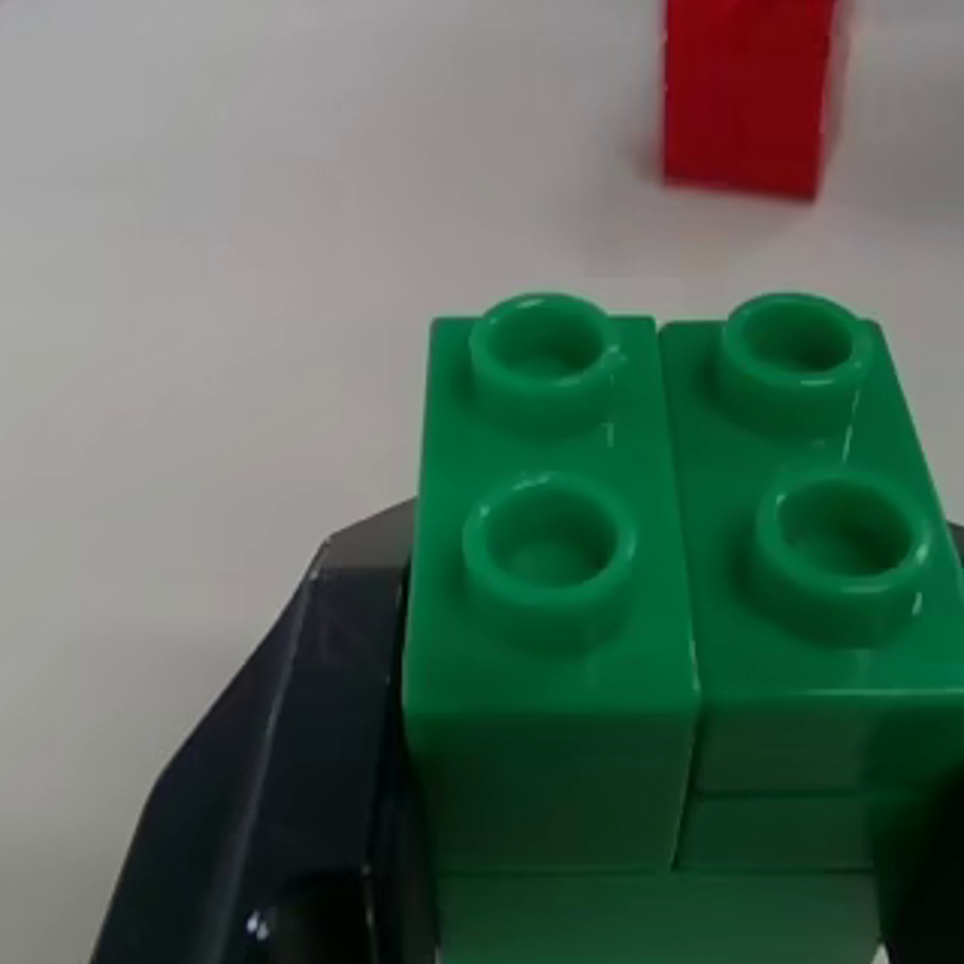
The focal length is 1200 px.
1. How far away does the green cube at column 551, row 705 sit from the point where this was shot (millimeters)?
I'd estimate 63 mm.
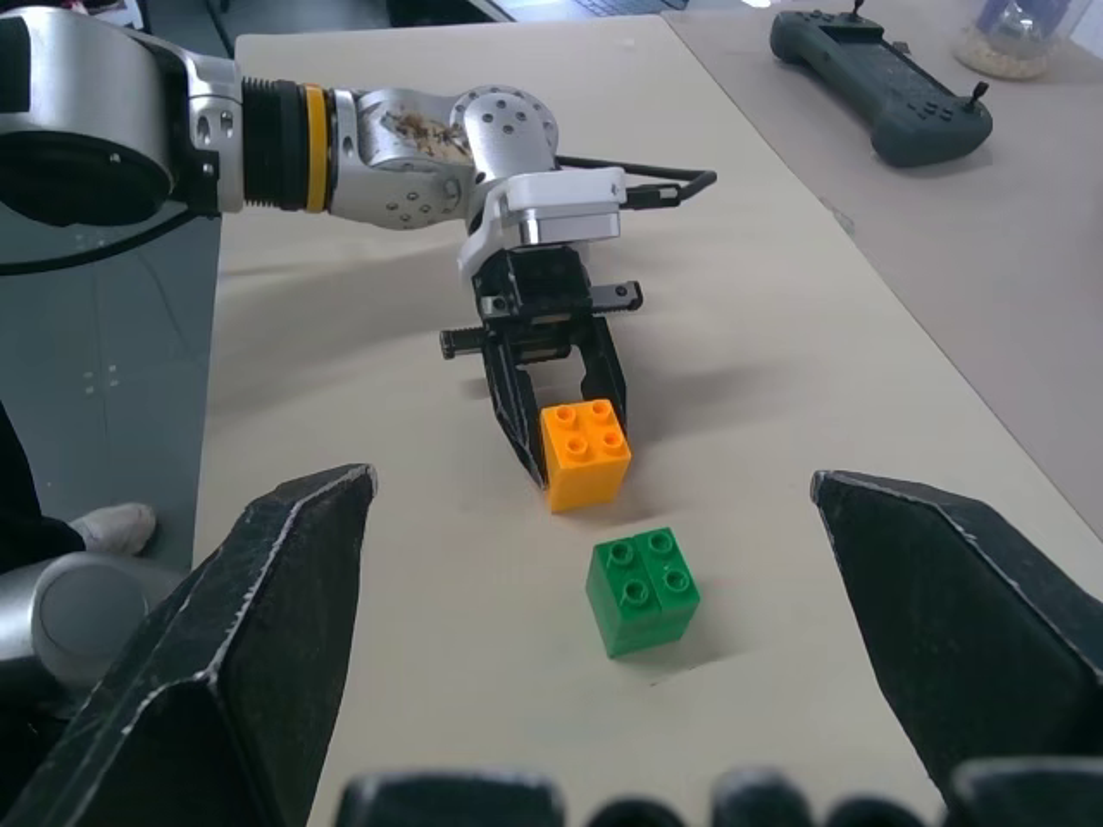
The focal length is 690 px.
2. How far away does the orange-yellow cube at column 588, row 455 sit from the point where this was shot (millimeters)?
I'd estimate 273 mm.
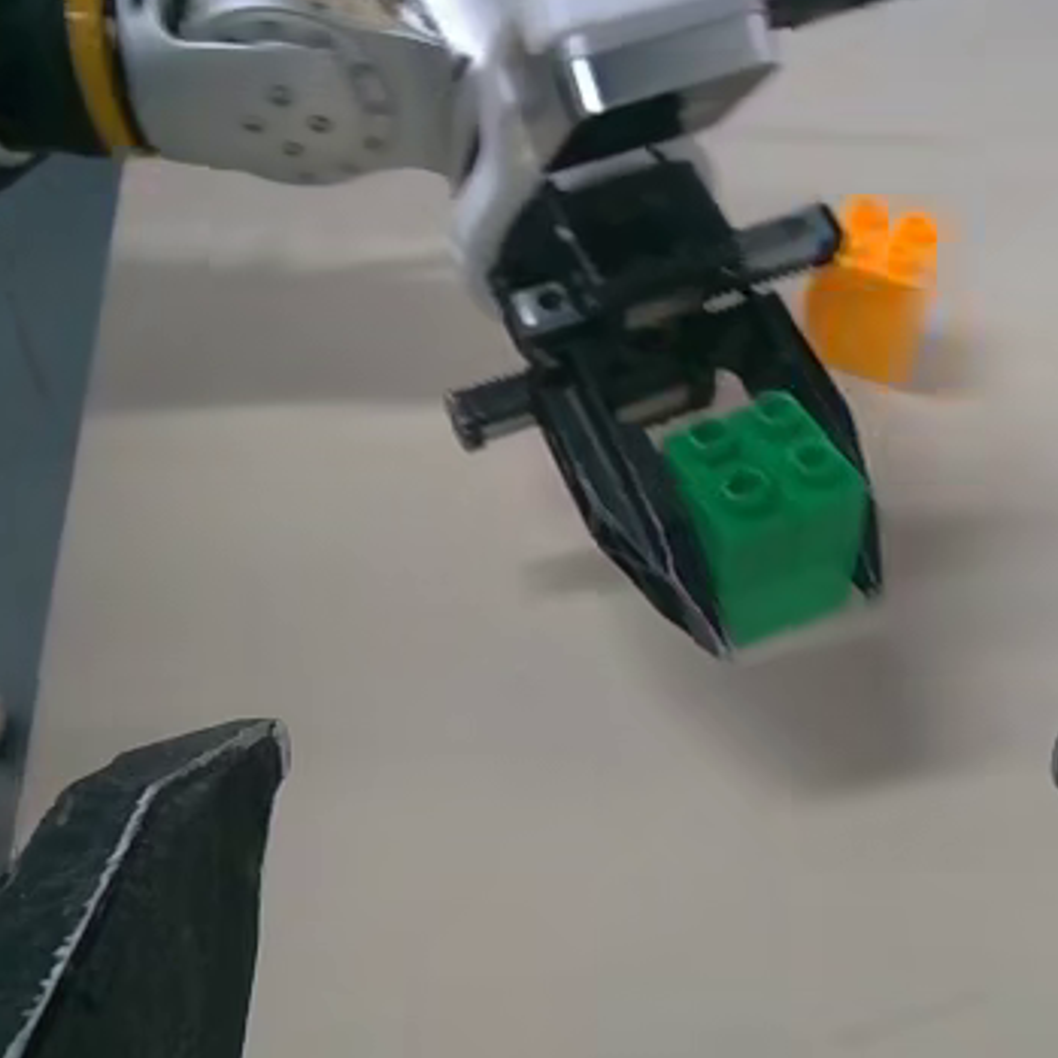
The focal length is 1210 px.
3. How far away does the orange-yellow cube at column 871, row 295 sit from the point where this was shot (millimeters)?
I'd estimate 329 mm.
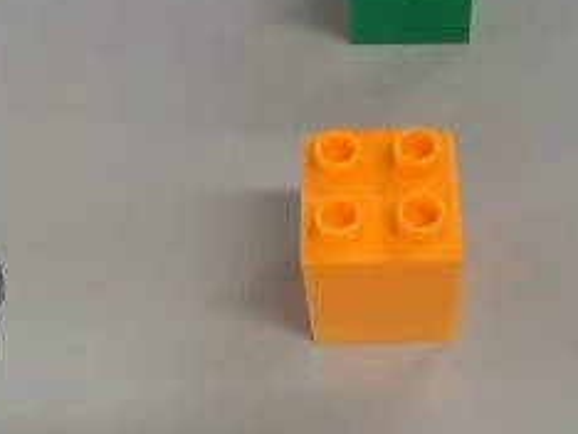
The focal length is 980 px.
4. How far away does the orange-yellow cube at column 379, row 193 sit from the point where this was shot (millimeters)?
I'd estimate 192 mm.
